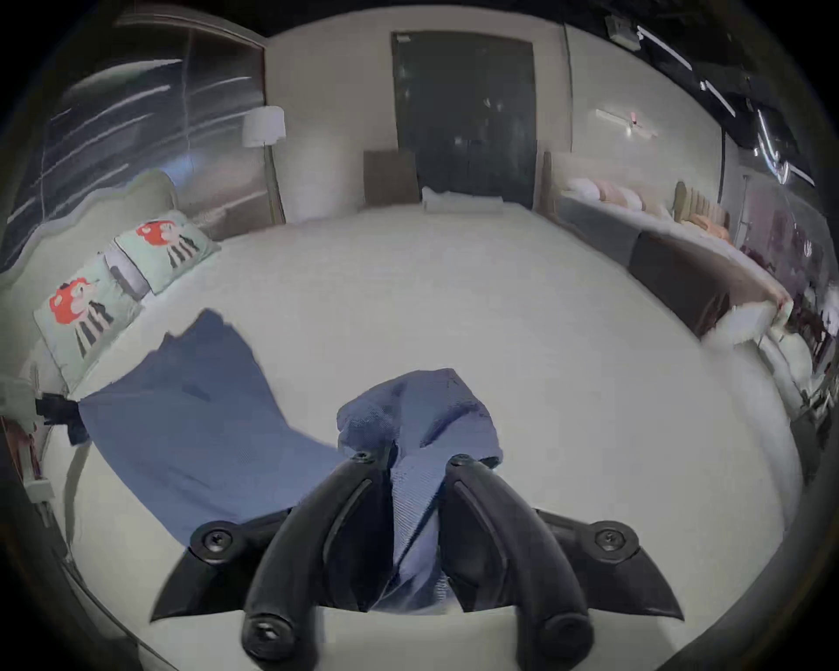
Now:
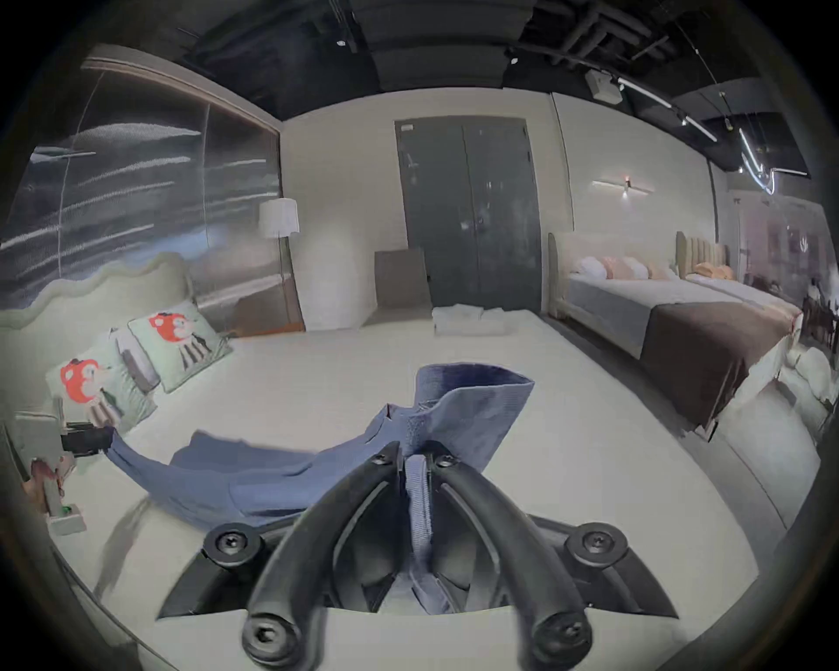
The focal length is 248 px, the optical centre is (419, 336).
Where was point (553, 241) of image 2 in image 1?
[549, 159]
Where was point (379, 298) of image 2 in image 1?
[367, 194]
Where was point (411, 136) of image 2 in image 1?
[407, 47]
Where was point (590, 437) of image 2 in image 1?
[576, 278]
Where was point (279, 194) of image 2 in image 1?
[264, 104]
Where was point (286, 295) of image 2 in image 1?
[270, 199]
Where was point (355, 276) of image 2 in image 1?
[342, 181]
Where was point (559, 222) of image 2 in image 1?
[557, 143]
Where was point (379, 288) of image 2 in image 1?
[368, 185]
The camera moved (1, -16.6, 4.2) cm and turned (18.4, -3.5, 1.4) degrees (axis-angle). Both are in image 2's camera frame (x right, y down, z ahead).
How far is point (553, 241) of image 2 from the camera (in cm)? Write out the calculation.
Same point in image 1: (549, 159)
Lens distortion: too large to triangulate
Depth ≈ 227.0 cm
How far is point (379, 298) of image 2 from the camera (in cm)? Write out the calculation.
Same point in image 1: (367, 194)
Lens distortion: too large to triangulate
Depth ≈ 177.1 cm
